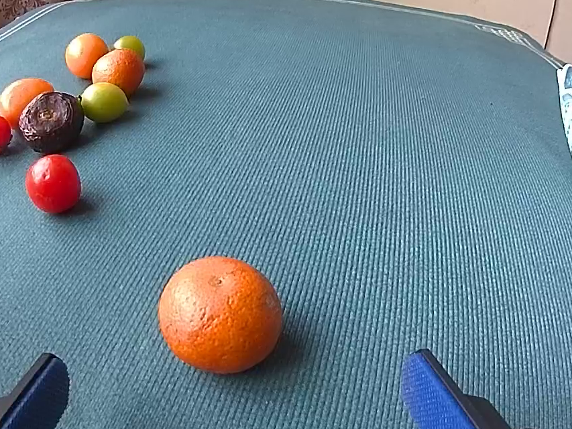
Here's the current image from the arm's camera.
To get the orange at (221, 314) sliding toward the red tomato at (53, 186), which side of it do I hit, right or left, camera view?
Right
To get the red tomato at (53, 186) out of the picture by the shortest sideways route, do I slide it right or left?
Left
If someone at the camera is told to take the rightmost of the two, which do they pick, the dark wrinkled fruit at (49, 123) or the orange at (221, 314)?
The orange
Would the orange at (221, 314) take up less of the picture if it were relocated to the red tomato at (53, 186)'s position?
Yes
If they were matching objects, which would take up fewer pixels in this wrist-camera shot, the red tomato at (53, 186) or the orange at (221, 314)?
The red tomato
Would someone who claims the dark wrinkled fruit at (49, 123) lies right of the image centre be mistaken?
Yes
